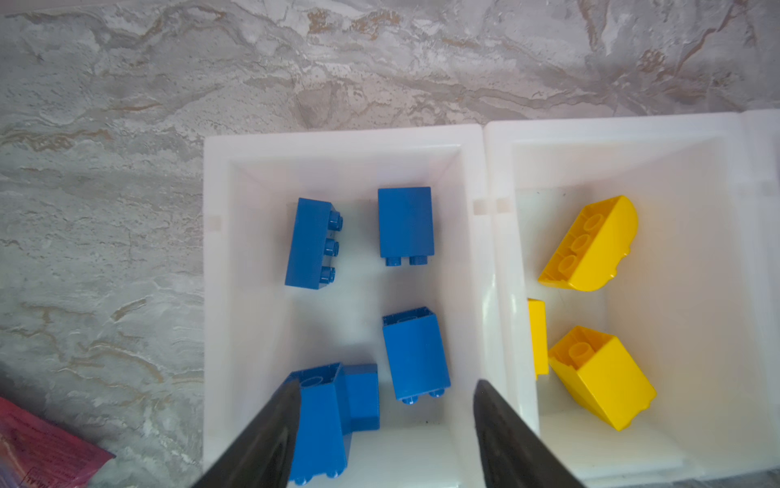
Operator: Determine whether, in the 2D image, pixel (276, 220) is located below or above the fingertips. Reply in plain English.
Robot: Pixel (276, 220) appears above the fingertips in the 2D image.
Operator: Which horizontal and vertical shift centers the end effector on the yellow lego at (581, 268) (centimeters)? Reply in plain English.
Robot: 11.5 cm to the right and 0.1 cm up, then it's aligned.
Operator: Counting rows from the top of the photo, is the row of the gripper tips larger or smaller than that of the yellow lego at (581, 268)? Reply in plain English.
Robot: The row number is larger for the gripper tips.
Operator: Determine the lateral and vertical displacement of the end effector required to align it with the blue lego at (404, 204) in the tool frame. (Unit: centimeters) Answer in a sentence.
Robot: The offset is 1.0 cm to the right and 3.3 cm up.
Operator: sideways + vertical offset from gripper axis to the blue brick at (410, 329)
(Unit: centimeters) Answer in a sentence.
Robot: To center the blue brick at (410, 329) on the tool axis, the gripper moves 1.3 cm to the right and 2.4 cm down.
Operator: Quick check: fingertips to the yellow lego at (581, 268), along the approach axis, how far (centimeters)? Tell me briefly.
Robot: Roughly 7.5 cm ahead of the tips.
